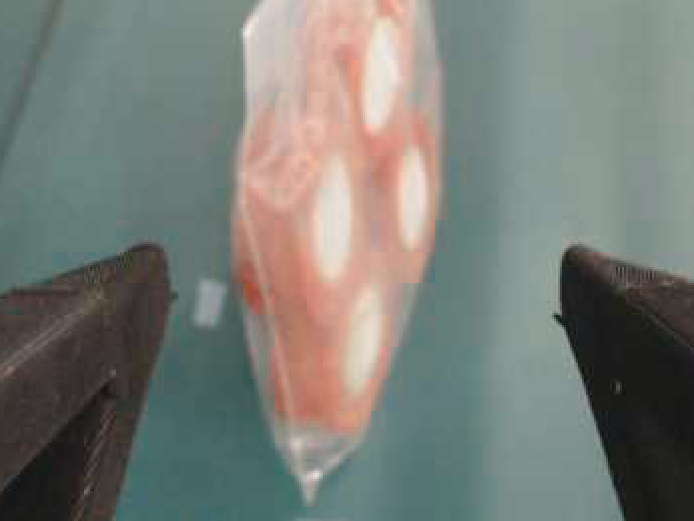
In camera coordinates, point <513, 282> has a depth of 17.3in.
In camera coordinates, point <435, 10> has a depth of 20.7in.
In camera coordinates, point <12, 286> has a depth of 16.4in.
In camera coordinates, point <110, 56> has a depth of 19.2in.
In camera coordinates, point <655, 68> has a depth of 20.3in.
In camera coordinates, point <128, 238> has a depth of 17.1in.
